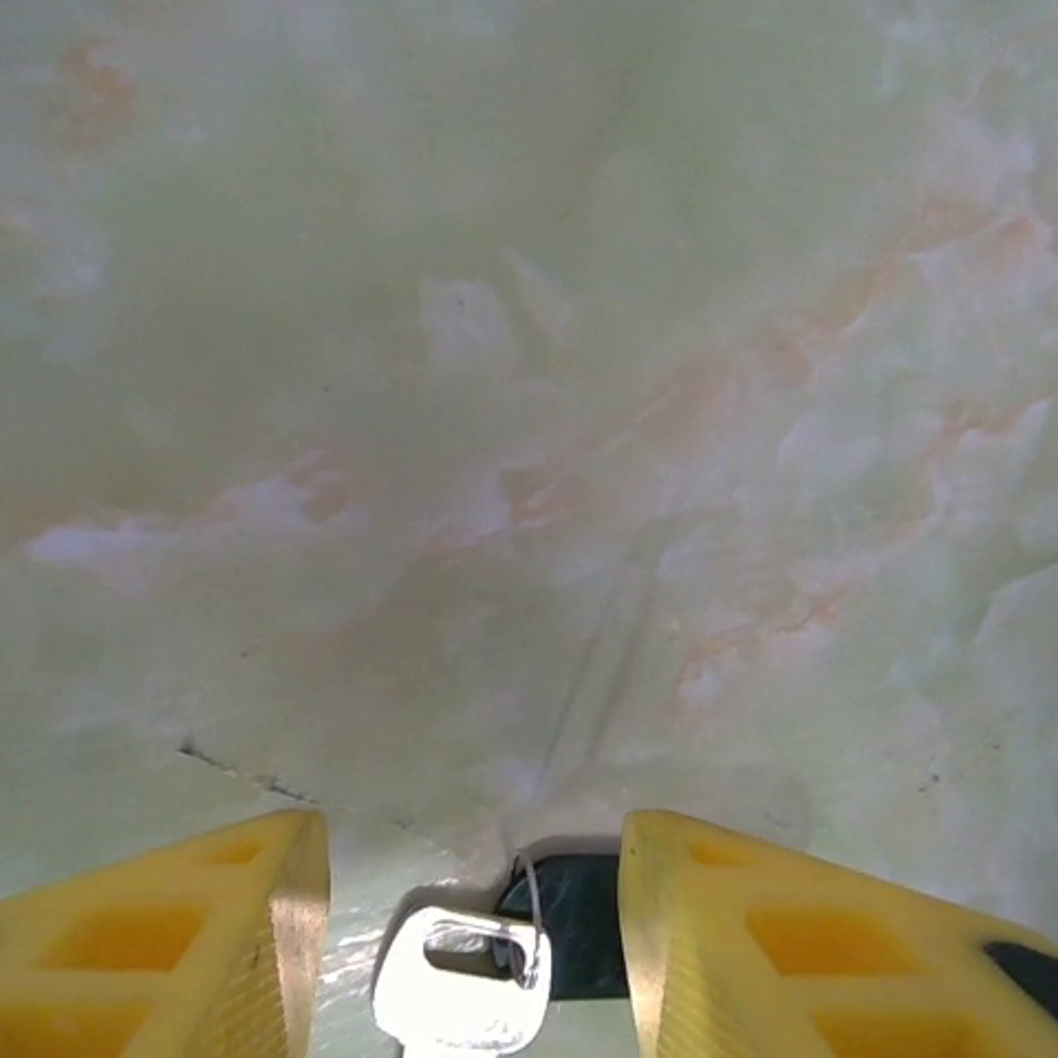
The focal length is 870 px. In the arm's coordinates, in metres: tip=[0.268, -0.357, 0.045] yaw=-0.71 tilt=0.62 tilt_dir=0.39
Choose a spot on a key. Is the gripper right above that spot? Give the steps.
Key: at (463, 981)
Going straight down, the gripper lands at: (410, 743)
Offset right in the picture ≈ 0.008 m
Offset up in the picture ≈ -0.035 m
Picture right, in the arm's axes = (cos(yaw), sin(yaw)) = (cos(-0.71), sin(-0.71)) = (0.758, -0.652)
Picture up, in the arm's axes = (-sin(yaw), cos(yaw)) = (0.652, 0.758)
Move = offset right × picture right + offset up × picture up = 0.008 × (0.758, -0.652) + (-0.035) × (0.652, 0.758) = (-0.017, -0.032) m
Target = tip + move = (0.268, -0.357) + (-0.017, -0.032) = (0.251, -0.389) m
Length of the move = √((-0.017)² + (-0.032)²) = 0.036 m
Lined up (within 0.02 m)? 0.036 ≥ 0.02, so no
